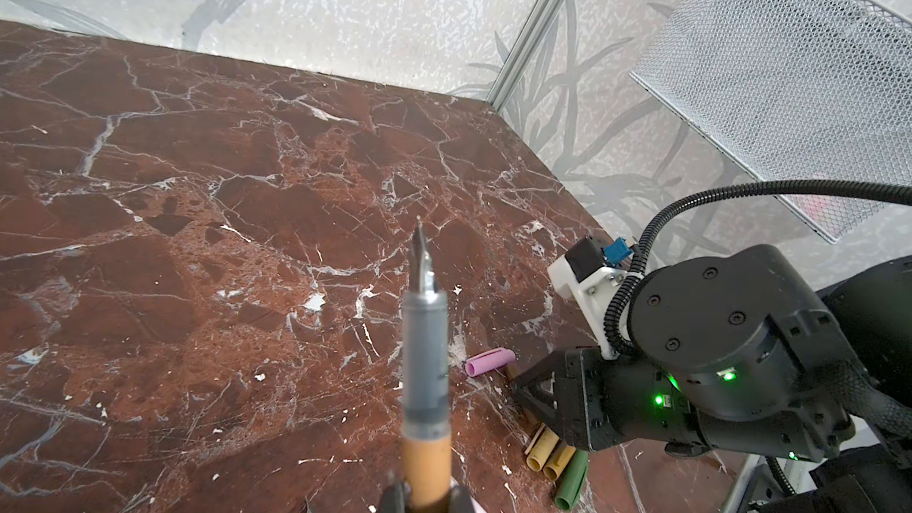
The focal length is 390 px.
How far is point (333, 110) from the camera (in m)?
0.536
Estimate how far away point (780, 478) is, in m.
0.450
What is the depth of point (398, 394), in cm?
31.6
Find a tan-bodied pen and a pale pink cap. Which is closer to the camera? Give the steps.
Tan-bodied pen: pixel (425, 429), depth ~ 8.7 cm
Pale pink cap: pixel (497, 357), depth ~ 37.3 cm
Compare the depths: 8.7 < 37.3
Answer: tan-bodied pen
